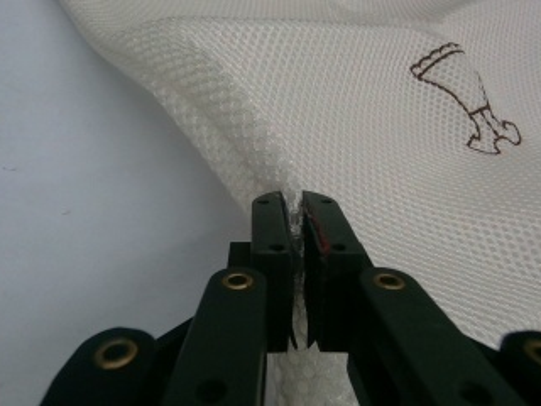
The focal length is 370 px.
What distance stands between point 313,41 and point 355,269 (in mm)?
149

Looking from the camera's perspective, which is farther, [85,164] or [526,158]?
[526,158]

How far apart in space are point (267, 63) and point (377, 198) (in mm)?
84

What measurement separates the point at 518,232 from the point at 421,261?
5.8 centimetres

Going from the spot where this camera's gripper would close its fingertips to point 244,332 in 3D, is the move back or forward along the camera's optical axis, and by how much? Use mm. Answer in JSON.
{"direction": "back", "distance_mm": 54}

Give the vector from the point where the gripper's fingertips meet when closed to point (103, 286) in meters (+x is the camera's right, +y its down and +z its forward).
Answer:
(-0.066, 0.023, 0.018)

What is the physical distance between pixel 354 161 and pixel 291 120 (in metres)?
0.036

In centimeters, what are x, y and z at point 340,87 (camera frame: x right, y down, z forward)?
(3.7, -6.1, 19.4)

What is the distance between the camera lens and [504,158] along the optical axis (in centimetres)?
21.3

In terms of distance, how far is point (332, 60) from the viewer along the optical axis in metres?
0.196

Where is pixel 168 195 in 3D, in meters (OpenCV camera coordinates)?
(-0.045, -0.003, 0.160)

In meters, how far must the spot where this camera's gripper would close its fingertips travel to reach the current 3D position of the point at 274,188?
0.020

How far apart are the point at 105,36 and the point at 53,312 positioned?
129 millimetres

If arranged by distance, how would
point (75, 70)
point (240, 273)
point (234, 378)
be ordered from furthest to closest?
1. point (75, 70)
2. point (240, 273)
3. point (234, 378)

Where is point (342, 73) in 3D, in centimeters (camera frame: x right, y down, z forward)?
(3.8, -6.9, 19.7)

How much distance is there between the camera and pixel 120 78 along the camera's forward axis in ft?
0.636

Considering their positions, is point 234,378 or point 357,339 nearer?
point 234,378

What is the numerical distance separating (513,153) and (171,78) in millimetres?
195

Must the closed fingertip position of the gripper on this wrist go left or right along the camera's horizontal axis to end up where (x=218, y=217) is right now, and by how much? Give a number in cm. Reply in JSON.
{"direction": "left", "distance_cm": 2.7}

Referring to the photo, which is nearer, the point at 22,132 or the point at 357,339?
the point at 357,339

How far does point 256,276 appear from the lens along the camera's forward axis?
0.243ft

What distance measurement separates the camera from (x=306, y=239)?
0.095m

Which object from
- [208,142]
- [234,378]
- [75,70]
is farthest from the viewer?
[75,70]

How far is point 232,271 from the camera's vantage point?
7.6cm

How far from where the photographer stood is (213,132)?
0.143m

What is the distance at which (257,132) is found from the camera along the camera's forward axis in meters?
0.131

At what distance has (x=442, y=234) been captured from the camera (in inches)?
6.92
